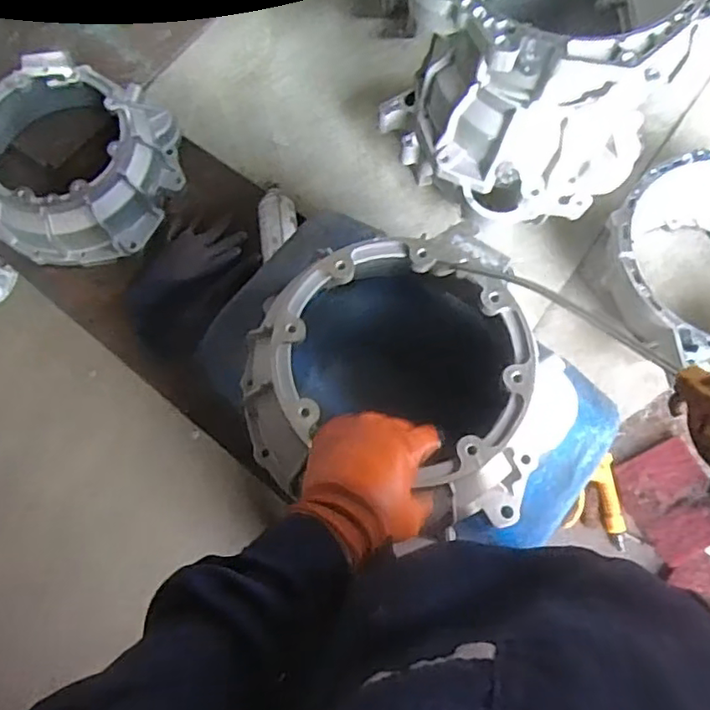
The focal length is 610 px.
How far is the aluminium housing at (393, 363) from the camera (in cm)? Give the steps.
Endpoints: (449, 244), (449, 538)
Real size: about 29.5 cm
Apparent size = 538 - 244 = 294 px
Distance from the camera = focal length * real size / apparent size = 610 * 29.5 / 294 = 61.2 cm
